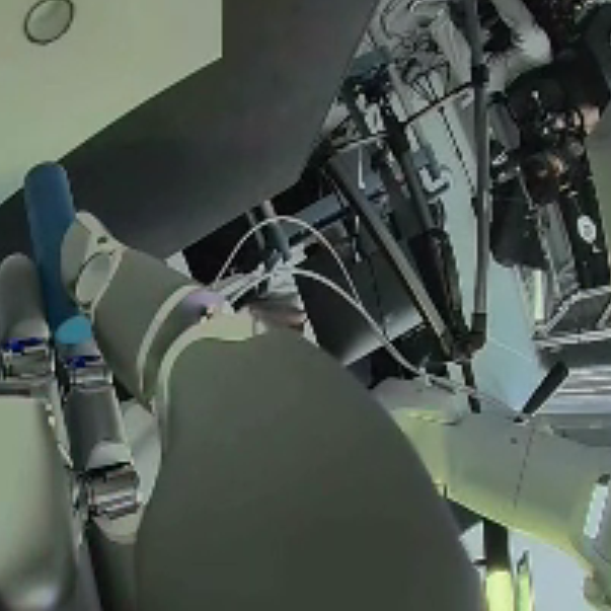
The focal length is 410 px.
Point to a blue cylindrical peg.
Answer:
(44,220)

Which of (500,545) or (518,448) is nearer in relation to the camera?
(518,448)

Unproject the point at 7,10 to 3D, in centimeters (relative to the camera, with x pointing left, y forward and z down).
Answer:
(10.0, 11.3, -9.5)

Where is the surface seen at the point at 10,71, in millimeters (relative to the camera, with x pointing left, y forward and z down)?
(117, 137, -88)

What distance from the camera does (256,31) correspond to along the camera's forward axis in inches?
9.97

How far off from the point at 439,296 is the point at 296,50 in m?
0.497

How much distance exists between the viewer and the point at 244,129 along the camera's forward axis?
378 mm

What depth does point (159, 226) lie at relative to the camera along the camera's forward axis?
0.468 meters

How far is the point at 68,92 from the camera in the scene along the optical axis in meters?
0.179

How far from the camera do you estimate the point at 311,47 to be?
31.2cm

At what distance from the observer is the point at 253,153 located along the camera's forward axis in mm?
449

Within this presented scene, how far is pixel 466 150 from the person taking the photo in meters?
2.941

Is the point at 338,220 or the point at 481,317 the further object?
the point at 338,220

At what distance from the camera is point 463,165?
2953 mm

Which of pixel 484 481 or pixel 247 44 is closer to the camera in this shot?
pixel 247 44

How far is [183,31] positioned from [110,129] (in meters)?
0.073

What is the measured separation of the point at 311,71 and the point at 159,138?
5.64 inches
